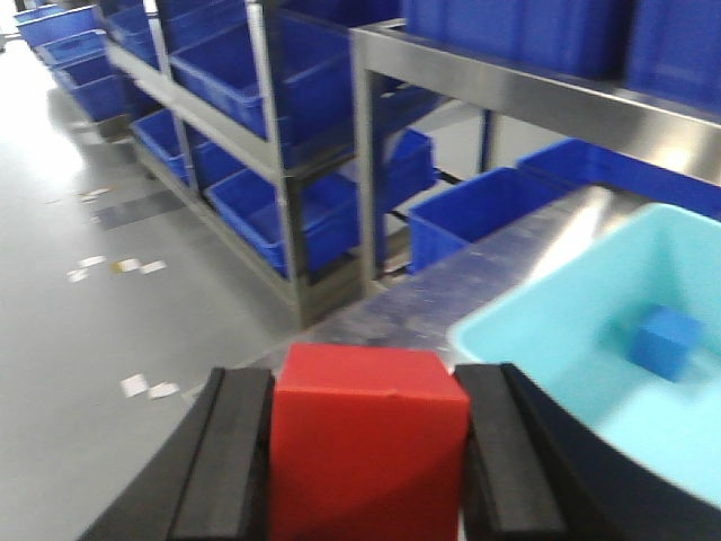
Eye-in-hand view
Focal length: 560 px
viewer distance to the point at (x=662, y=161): 51 centimeters.
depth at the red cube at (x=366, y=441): 9 centimeters.
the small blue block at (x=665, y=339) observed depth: 38 centimeters.
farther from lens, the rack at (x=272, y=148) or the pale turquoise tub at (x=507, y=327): The rack.
